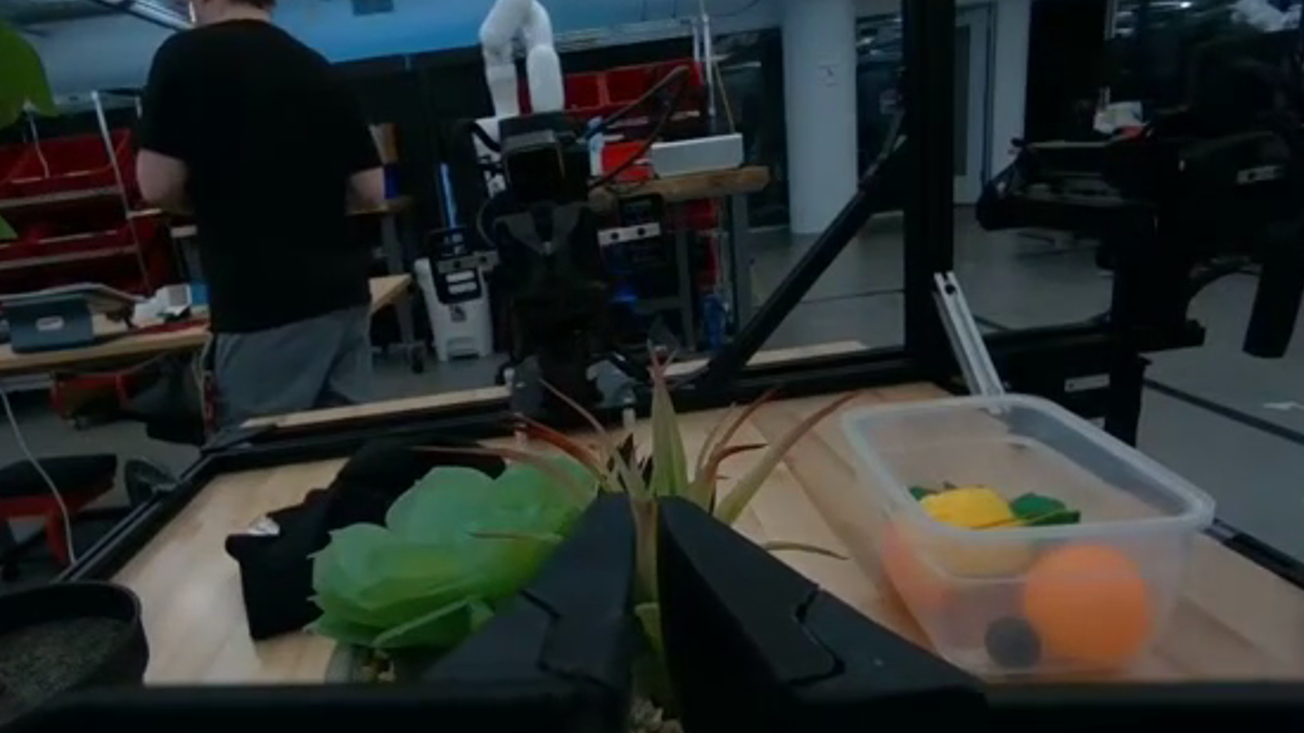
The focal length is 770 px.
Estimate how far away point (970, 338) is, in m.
0.73
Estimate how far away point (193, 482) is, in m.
0.75
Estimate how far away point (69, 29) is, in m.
4.49
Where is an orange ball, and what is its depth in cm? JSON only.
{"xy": [1084, 584], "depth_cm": 32.2}
